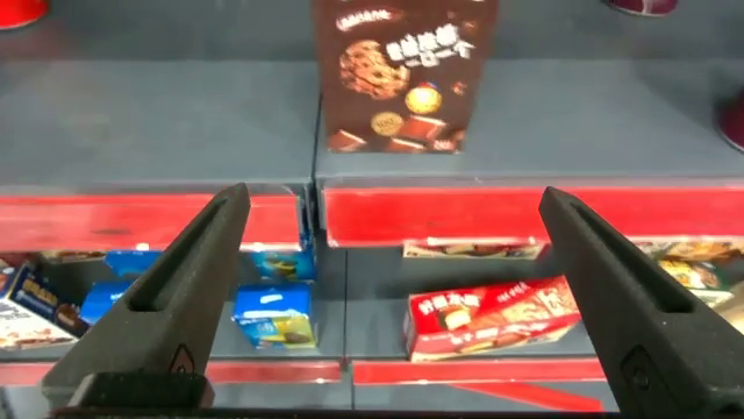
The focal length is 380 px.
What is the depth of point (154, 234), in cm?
25.4
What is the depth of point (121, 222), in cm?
24.9
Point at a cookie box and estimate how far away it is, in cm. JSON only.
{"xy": [469, 320], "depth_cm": 50.2}
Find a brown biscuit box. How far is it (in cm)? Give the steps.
Position in the image: (403, 48)
Edges: (321, 76), (479, 76)
Apparent size = 479 - 321 = 158 px
Real size ≈ 8.7 cm
Depth = focal length × real size / apparent size = 380 × 8.7 / 158 = 20.9 cm
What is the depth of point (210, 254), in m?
0.094
